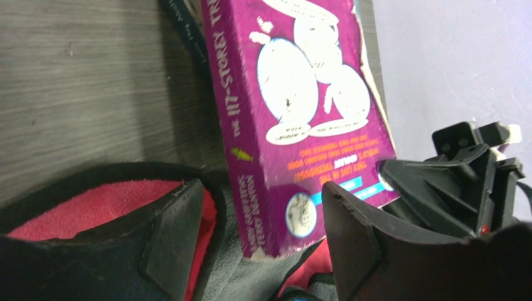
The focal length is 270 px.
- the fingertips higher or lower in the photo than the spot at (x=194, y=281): higher
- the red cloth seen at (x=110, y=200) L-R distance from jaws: left: 8 centimeters
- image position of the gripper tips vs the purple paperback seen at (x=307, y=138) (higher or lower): lower
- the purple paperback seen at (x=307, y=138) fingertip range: 4 centimeters
